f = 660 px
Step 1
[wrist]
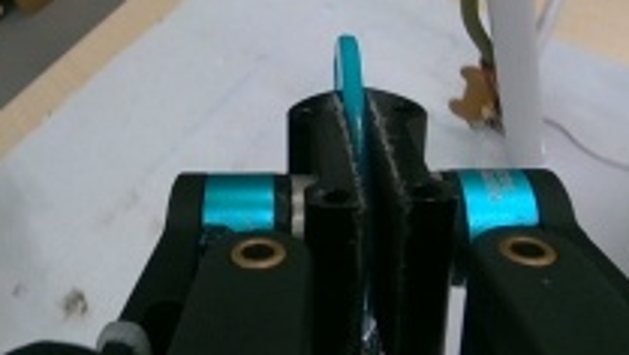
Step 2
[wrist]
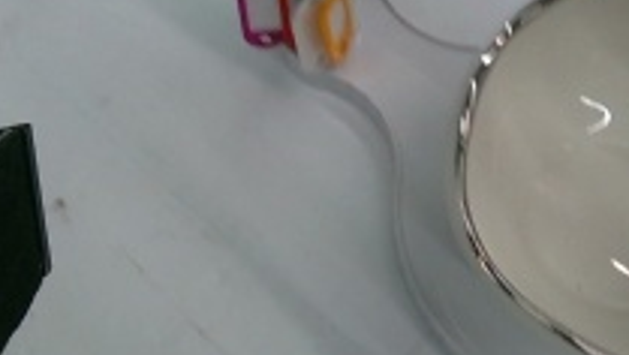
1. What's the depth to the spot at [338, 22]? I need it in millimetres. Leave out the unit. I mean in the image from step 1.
502
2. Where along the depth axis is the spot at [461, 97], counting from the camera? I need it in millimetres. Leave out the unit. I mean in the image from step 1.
406
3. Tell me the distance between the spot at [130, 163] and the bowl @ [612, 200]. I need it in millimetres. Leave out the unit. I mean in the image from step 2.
211
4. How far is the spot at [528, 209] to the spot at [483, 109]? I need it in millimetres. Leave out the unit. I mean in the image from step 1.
324
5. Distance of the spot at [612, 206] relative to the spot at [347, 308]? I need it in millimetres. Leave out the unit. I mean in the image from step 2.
111
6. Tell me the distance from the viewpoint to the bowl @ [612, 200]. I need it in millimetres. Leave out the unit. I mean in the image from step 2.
259
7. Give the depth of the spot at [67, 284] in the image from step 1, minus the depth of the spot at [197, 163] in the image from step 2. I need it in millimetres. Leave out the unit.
134
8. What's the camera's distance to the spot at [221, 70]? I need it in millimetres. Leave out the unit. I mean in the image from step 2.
328
